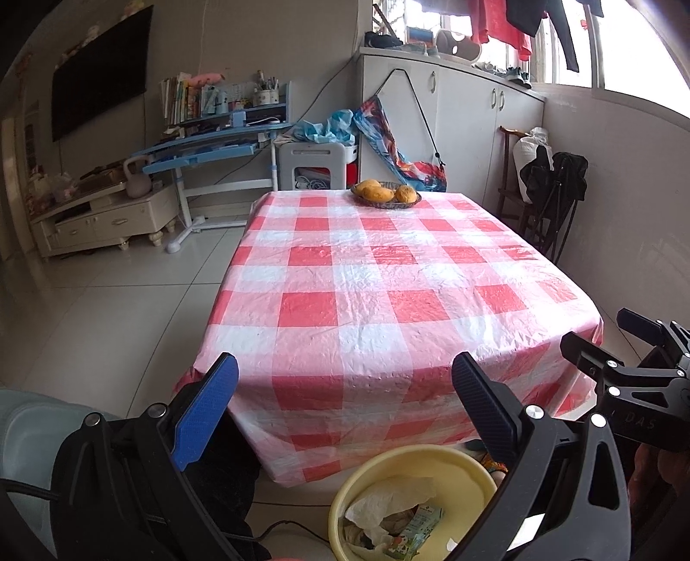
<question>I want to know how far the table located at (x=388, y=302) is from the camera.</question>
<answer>27.2 cm.</answer>
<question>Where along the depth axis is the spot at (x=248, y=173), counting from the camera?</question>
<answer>142.8 cm.</answer>
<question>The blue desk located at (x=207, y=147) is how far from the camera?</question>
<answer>96.8 cm.</answer>
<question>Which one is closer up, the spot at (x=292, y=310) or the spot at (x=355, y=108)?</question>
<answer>The spot at (x=292, y=310).</answer>
